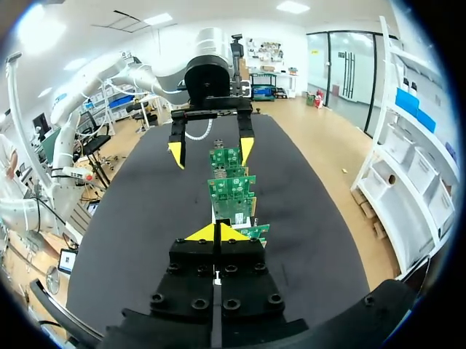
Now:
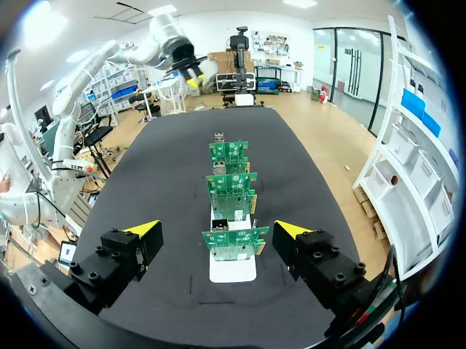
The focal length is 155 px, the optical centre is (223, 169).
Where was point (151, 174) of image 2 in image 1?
[151, 182]
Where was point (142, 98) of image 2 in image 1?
[139, 107]
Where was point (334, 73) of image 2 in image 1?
[328, 77]
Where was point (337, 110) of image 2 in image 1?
[332, 114]
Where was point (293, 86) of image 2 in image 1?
[288, 92]
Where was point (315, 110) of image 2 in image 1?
[311, 115]
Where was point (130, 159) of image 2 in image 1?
[130, 168]
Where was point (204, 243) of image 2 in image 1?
hidden
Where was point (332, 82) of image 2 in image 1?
[327, 86]
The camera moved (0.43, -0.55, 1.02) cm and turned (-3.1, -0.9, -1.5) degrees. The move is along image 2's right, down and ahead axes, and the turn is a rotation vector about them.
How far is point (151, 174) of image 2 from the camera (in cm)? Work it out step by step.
Same point in image 1: (151, 182)
Lens distortion: too large to triangulate
Depth by eye ≈ 42.9 cm
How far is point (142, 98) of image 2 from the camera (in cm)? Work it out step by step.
Same point in image 1: (139, 107)
Lens distortion: too large to triangulate
Depth by eye ≈ 197.5 cm
